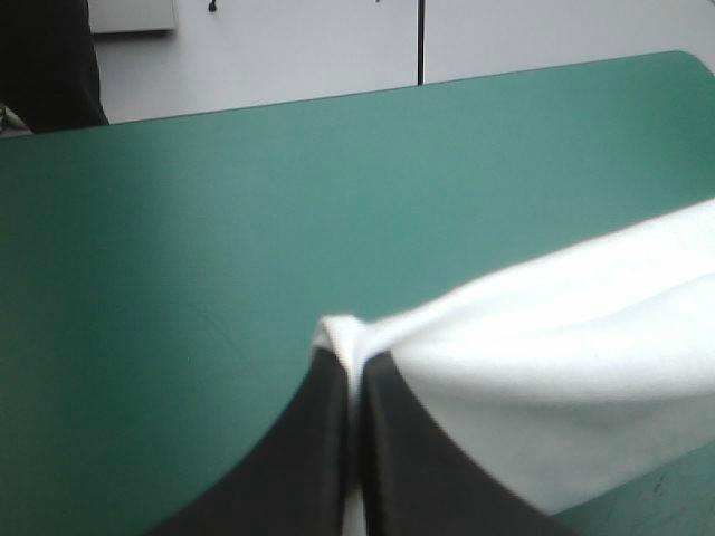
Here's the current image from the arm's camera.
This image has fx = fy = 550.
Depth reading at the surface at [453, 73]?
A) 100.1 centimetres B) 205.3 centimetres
B

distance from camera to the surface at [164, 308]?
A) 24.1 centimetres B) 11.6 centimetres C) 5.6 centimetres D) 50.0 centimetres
D

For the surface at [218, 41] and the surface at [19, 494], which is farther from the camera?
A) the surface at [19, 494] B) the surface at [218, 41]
B

